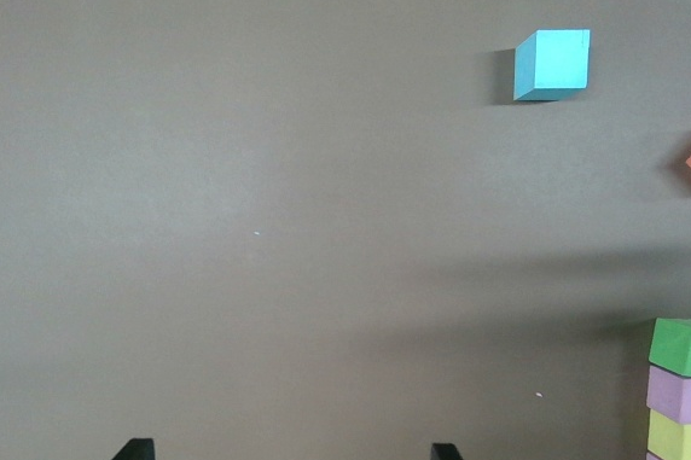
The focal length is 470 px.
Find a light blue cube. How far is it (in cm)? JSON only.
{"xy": [551, 60], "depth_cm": 51.5}
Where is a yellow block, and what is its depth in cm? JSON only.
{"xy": [674, 442], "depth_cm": 59.4}
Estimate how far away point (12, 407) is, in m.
0.631
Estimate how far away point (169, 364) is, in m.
0.624
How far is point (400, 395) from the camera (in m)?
0.632
